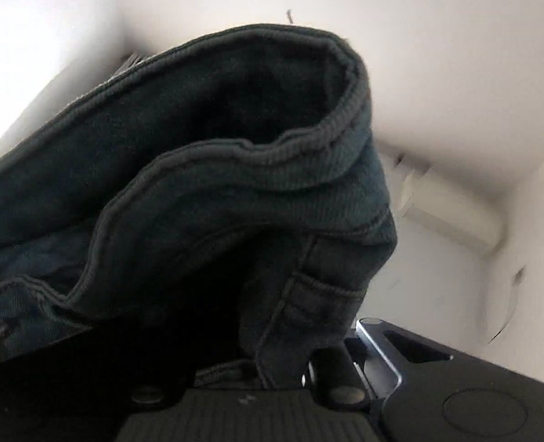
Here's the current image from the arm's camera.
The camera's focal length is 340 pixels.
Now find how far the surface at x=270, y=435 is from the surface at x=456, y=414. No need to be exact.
4cm
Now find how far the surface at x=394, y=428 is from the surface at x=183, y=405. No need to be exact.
4cm
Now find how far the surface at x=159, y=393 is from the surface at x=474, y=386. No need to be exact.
7cm
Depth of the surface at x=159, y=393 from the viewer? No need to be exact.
6cm
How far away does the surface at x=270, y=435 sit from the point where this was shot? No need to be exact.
5cm
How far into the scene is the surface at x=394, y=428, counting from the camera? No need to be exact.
5cm
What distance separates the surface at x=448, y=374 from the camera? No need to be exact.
6cm
